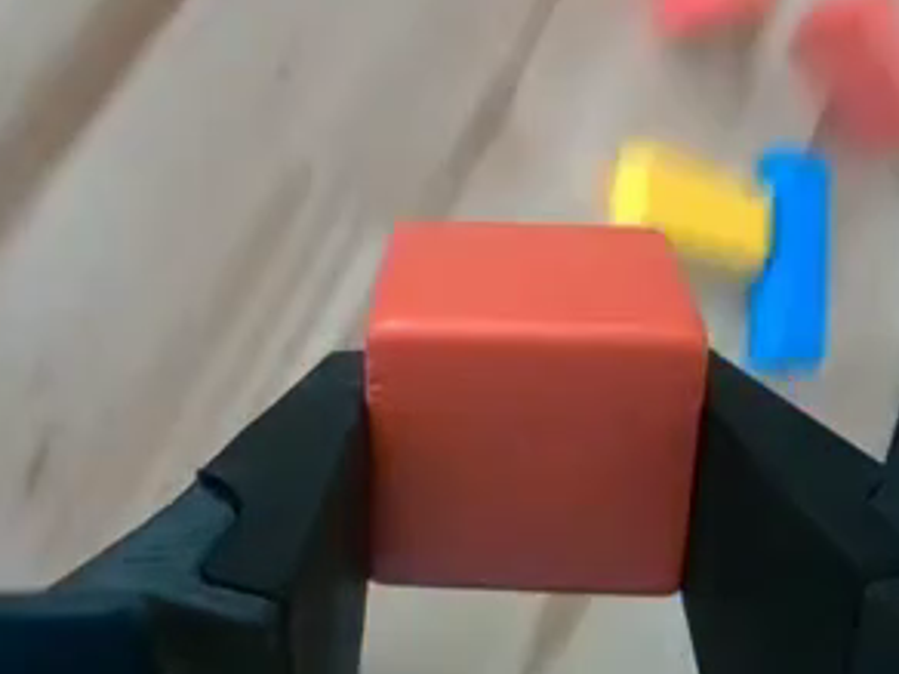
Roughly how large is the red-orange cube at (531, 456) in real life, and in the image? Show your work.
Actual size ≈ 3.7 cm
Edges: (525, 586), (542, 226)
Size in the image = √((542 − 525)² + (586 − 226)²) = 360 px
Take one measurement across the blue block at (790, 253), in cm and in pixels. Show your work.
Actual size ≈ 8.2 cm
Edges: (784, 374), (797, 150)
Size in the image = √((797 − 784)² + (374 − 150)²) = 224 px
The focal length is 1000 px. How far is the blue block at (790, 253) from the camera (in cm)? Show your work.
Depth = focal length × actual size ÷ size in the image = 1000 × 8.2 ÷ 224 = 36.6 cm
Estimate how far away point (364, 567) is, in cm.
9.7
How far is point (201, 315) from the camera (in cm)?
26.6
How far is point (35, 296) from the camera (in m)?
0.25
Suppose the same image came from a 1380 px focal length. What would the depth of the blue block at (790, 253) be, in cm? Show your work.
Depth = focal length × actual size ÷ size in the image = 1380 × 8.2 ÷ 224 = 50.5 cm
